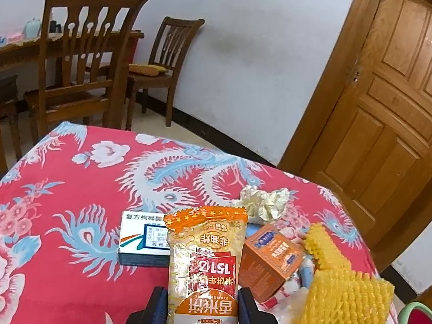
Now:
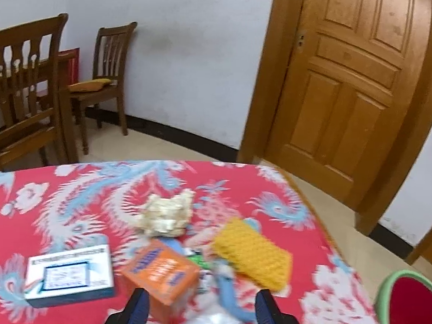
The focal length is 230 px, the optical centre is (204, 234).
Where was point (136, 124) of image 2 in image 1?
[180, 119]
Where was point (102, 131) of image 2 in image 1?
[145, 117]
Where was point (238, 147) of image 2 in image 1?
[276, 164]
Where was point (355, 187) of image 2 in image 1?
[376, 228]
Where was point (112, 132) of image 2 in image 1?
[155, 120]
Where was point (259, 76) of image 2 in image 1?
[312, 101]
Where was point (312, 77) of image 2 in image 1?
[359, 114]
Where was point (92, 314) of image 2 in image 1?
hidden
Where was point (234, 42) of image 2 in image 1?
[296, 63]
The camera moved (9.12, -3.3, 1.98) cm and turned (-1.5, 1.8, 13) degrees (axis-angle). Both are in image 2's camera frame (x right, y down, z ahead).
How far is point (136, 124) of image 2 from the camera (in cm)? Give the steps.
Same point in image 1: (180, 119)
Lens distortion: too large to triangulate
Depth by eye ≈ 166.1 cm
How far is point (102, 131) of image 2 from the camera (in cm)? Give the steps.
Same point in image 1: (145, 117)
Lens distortion: too large to triangulate
Depth by eye ≈ 165.9 cm
